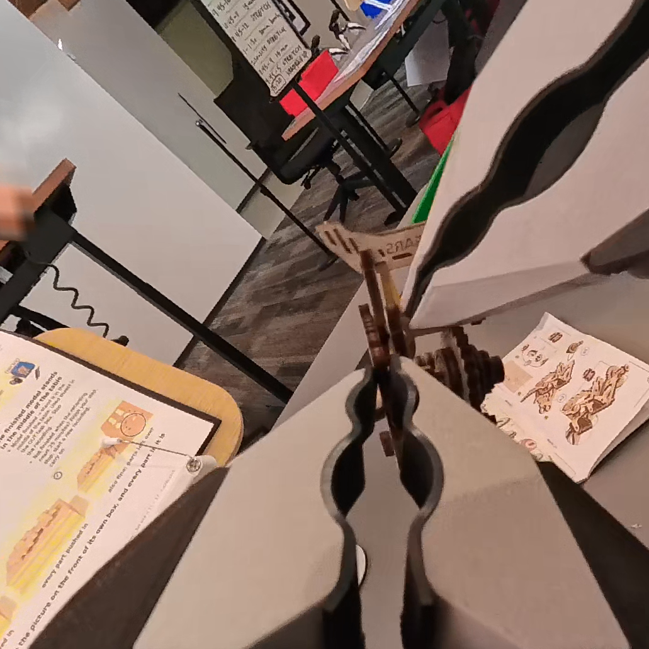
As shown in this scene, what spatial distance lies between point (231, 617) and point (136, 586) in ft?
0.05

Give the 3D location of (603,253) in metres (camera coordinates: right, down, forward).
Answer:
(0.057, -0.014, 0.101)

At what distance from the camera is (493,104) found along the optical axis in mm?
128

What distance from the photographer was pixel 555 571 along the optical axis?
0.212 feet

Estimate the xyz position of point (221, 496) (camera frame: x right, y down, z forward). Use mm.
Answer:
(-17, 30, 86)

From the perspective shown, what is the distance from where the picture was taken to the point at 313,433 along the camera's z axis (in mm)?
102

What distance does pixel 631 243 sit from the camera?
0.10 m

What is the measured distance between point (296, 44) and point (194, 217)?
134.11 inches

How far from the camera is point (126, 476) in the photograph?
42.5 cm

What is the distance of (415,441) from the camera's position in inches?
3.82

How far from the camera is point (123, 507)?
41.0 cm

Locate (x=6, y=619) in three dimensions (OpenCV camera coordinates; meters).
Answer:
(-0.235, 0.222, 0.374)

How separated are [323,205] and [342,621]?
465.0cm

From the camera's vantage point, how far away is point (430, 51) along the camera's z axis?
11.552 feet

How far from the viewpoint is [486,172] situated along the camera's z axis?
0.421 ft
